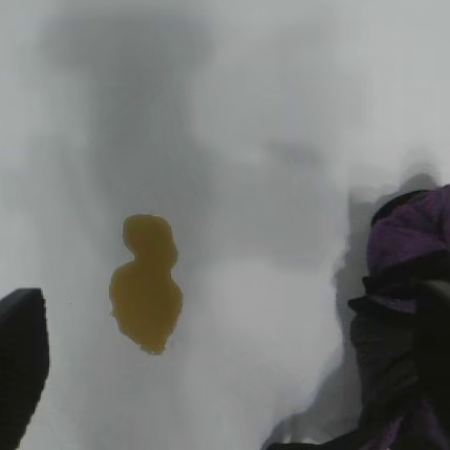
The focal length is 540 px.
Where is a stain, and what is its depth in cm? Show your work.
Pixel: (146, 297)
Edge pixels: (146, 215), (146, 351)
Size in pixels = 351 − 215 = 136 px
True size ≈ 7.2 cm
Distance = focal length × true size / size in pixels = 540 × 7.2 / 136 = 28.6 cm
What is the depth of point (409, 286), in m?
0.212
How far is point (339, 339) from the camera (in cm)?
25.6
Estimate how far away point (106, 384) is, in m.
0.294
